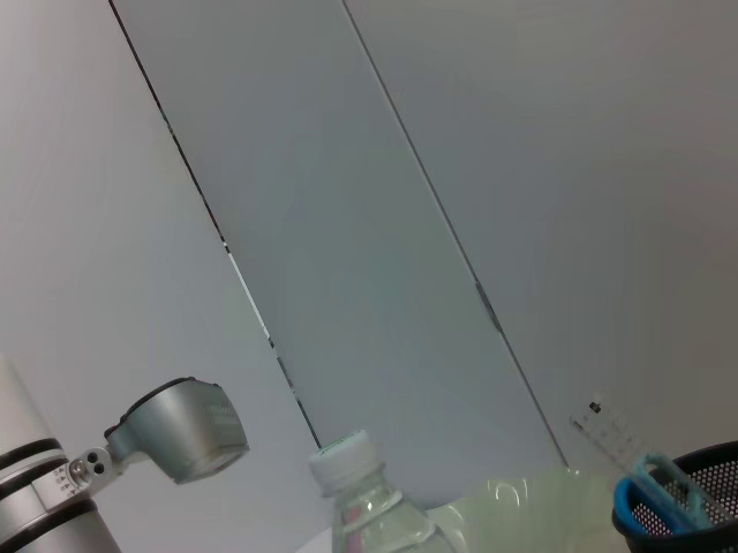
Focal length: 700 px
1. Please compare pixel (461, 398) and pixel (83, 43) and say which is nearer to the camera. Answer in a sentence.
It's pixel (461, 398).
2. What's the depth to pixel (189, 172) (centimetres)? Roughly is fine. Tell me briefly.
Approximately 93 cm.
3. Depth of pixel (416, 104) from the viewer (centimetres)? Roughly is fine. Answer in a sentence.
That's 60 cm.
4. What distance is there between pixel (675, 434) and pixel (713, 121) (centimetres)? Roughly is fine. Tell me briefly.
Close to 23 cm.
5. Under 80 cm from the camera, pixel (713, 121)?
Yes
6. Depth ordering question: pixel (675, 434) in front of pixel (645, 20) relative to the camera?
No
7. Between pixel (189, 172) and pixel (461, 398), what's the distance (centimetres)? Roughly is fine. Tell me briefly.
About 49 cm, straight-line.
